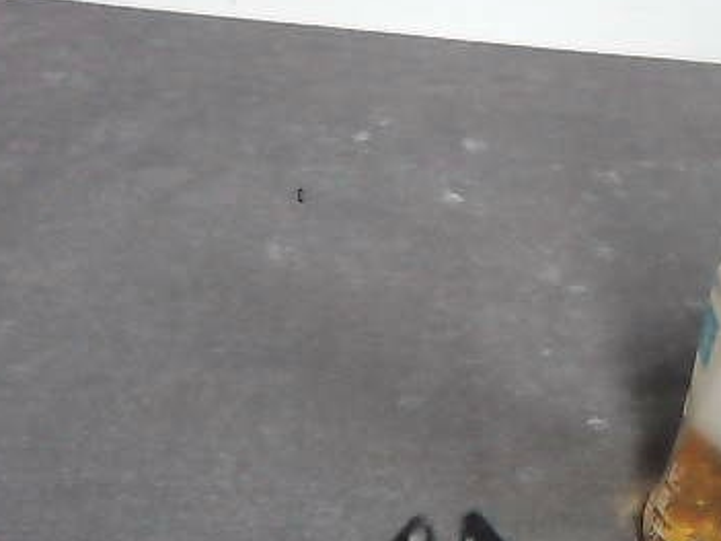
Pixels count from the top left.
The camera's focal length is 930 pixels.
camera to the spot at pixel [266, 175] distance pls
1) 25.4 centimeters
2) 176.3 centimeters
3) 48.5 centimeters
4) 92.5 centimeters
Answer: 3
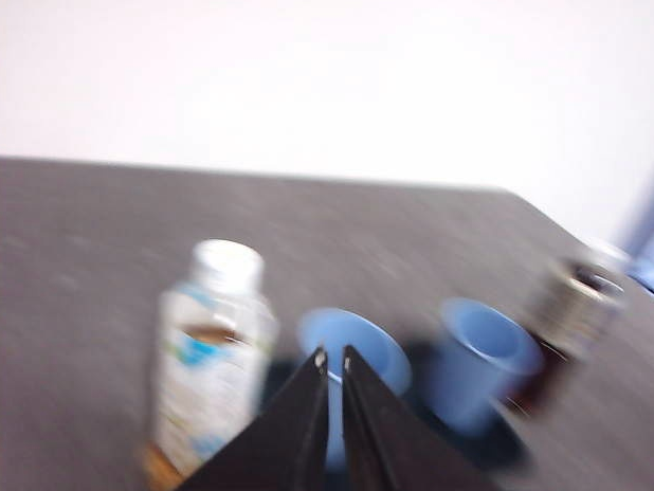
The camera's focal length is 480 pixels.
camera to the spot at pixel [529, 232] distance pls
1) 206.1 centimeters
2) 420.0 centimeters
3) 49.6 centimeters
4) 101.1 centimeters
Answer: 4
